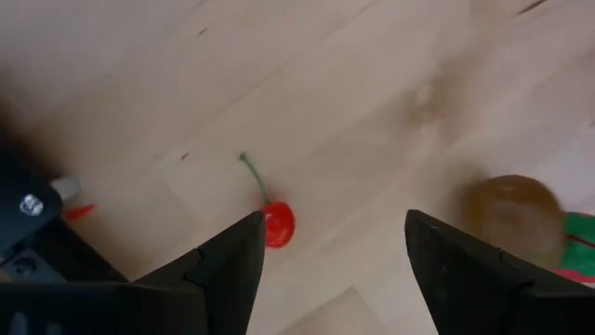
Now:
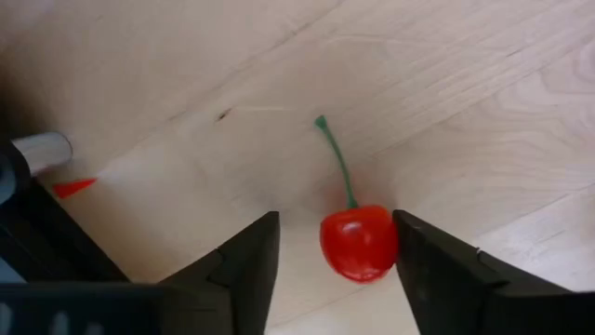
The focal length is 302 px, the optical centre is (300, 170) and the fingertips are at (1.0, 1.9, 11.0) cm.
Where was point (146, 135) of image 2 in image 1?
[133, 173]
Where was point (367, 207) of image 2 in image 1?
[276, 203]
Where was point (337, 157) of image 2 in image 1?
[255, 176]
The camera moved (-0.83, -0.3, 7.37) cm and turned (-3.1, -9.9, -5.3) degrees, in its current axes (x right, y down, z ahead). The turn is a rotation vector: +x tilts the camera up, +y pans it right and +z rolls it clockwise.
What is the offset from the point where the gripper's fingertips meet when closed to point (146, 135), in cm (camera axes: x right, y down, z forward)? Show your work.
Same point in image 1: (133, 173)
Lens distortion: small
With the camera's turn undone = (133, 173) rotated by (3.1, 9.9, 5.3) degrees = (197, 145)
Shift in x = 197 - 146 = 51 px
Pixels from centre = 197 - 300 = -103 px
Depth = (focal length · move right - pixels from centre · move ahead) / shift = (302 · (-0.83) - (-103) · 7.37) / 51 = (-250.66 - (-759.11)) / 51 = 508.45 / 51 = 10.0 cm
Right of the camera = (x - centre x) · depth / focal length = (146 - 300) · 10.0 / 302 = -5.1 cm
Down from the camera = (y - centre y) · depth / focal length = (135 - 170) · 10.0 / 302 = -1.2 cm
Offset = (right, down, depth) - fingertips = (-5.1, -1.2, 10.0) - (1.0, 1.9, 11.0) = (-6.1, -3.1, -1.0) cm
Would closing now pinch that exact spot? no
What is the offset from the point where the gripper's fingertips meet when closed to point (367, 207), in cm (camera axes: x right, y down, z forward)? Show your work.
Same point in image 1: (276, 203)
Lens distortion: small
With the camera's turn undone = (276, 203) rotated by (3.1, 9.9, 5.3) degrees = (326, 187)
Shift in x = 326 - 367 = -41 px
Pixels from centre = 326 - 300 = 26 px
Depth = (focal length · move right - pixels from centre · move ahead) / shift = (302 · (-0.83) - 26 · 7.37) / (-41) = (-250.66 - 191.62) / (-41) = -442.28 / (-41) = 10.8 cm
Right of the camera = (x - centre x) · depth / focal length = (367 - 300) · 10.8 / 302 = 2.4 cm
Down from the camera = (y - centre y) · depth / focal length = (207 - 170) · 10.8 / 302 = 1.3 cm
Offset = (right, down, depth) - fingertips = (2.4, 1.3, 10.8) - (1.0, 1.9, 11.0) = (1.4, -0.6, -0.2) cm
Would closing now pinch that exact spot? yes
